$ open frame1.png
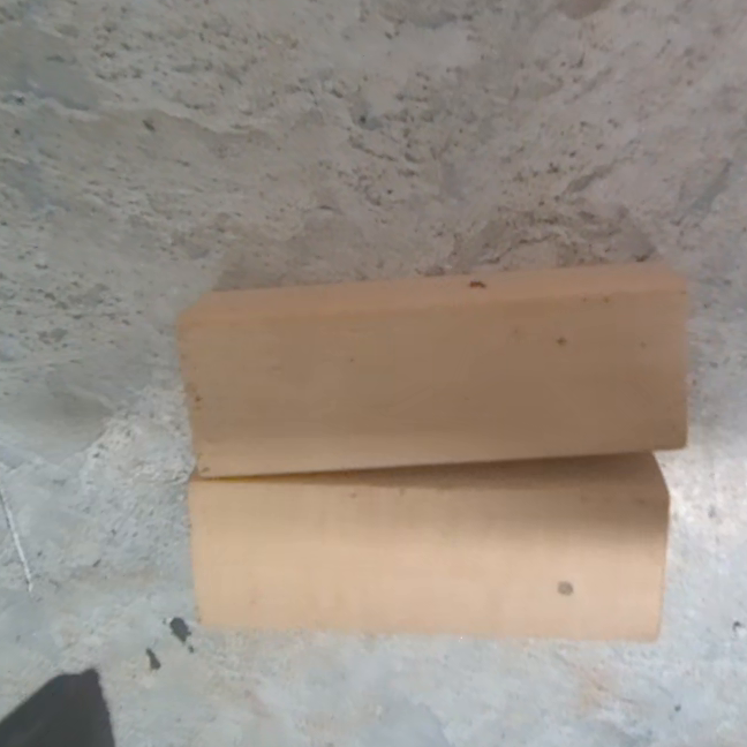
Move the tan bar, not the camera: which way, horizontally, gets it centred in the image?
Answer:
left
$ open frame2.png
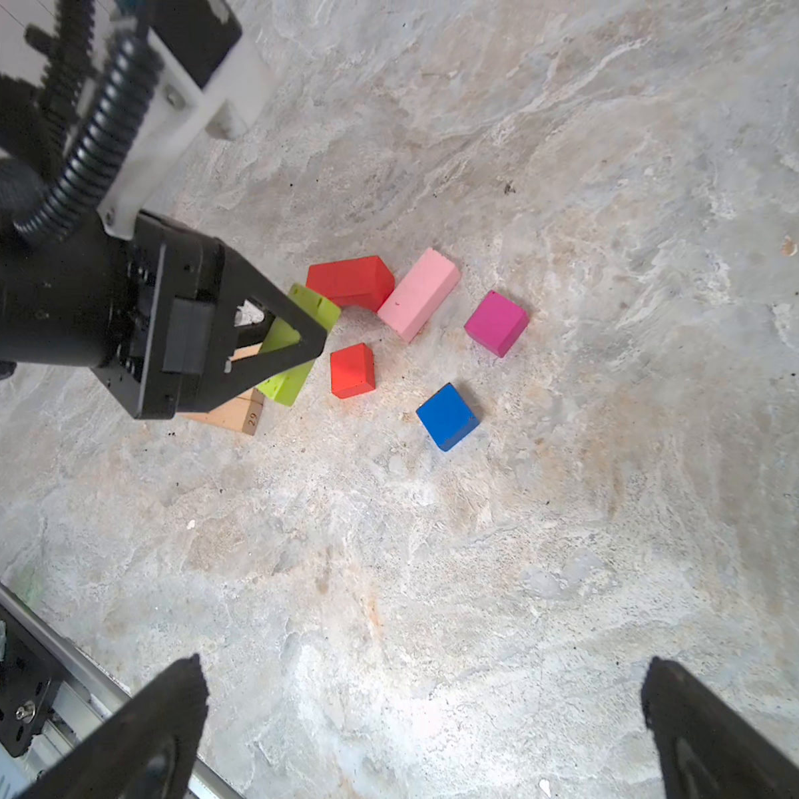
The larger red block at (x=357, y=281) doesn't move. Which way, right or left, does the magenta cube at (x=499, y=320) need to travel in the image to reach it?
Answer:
left
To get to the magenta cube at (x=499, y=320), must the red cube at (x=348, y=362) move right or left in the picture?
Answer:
right
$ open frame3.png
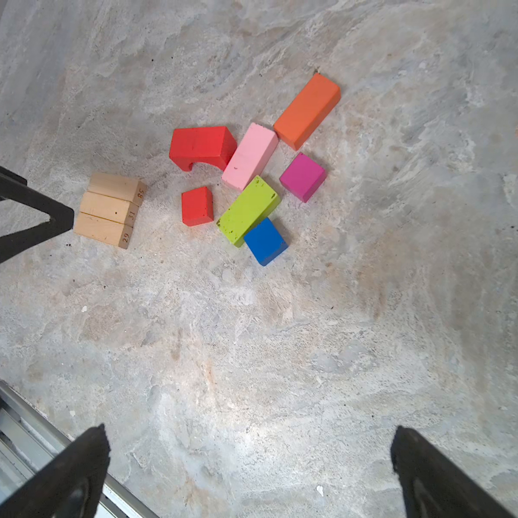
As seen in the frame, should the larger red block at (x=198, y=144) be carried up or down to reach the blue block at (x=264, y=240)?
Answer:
down
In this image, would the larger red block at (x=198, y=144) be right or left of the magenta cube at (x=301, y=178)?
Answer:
left
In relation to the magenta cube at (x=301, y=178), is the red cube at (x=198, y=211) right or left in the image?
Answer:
left
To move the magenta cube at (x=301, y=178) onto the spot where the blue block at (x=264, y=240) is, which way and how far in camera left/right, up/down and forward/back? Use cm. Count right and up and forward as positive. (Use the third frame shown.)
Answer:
(-3.4, -5.2, 0.4)
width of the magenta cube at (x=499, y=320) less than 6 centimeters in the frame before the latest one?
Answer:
Yes
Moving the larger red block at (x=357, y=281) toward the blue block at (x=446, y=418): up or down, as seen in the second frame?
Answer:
down
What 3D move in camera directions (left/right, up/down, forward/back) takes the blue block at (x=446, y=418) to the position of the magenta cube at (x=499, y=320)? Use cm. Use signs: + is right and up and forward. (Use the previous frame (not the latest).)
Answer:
(3.5, 5.9, 0.2)
